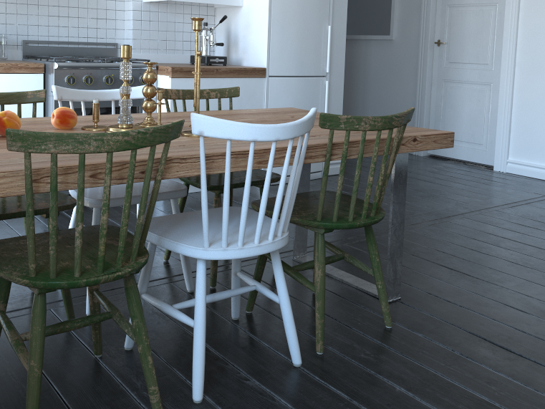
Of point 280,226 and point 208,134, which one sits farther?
point 280,226

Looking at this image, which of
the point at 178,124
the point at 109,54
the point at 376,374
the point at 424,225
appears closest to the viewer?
the point at 178,124

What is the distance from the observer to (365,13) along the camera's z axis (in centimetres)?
661

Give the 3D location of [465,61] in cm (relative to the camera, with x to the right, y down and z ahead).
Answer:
(181, -134, 583)

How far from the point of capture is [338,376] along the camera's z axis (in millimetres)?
2099

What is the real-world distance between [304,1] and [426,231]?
1954 mm

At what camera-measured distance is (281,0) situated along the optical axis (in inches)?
174

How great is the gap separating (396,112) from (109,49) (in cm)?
317

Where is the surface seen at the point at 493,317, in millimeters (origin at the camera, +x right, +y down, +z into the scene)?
(867, 437, 2586)

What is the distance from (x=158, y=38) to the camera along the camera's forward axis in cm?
468

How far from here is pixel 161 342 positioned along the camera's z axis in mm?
2272

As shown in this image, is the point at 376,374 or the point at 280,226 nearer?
the point at 280,226

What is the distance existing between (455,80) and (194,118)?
15.7ft

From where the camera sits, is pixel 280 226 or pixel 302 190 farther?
pixel 302 190

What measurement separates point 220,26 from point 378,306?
302 cm

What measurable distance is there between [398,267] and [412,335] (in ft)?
1.17

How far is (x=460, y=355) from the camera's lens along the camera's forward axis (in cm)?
227

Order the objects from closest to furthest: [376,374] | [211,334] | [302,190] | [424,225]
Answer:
[376,374]
[211,334]
[302,190]
[424,225]

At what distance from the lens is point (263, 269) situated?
2.48 metres

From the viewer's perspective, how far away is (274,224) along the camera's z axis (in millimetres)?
1937

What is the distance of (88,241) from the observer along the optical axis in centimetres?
188

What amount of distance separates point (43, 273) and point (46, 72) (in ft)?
8.52

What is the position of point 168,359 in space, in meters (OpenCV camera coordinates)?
(-0.34, 0.50, 2.16)
